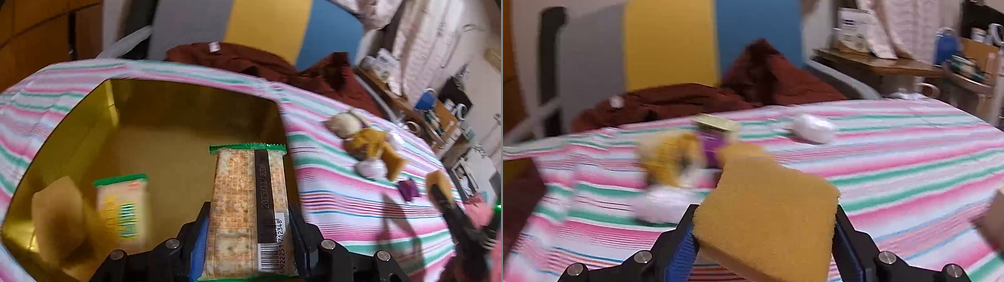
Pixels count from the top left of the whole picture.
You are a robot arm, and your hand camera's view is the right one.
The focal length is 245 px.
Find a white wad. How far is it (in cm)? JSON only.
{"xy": [814, 128], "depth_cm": 35.8}
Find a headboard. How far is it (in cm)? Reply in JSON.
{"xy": [674, 36], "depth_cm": 86.2}
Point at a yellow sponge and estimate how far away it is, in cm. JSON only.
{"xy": [769, 224], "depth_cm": 9.8}
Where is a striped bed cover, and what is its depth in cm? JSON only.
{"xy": [909, 168], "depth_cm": 30.0}
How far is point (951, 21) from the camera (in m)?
1.393
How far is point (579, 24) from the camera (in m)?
0.764
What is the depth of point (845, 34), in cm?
109.9
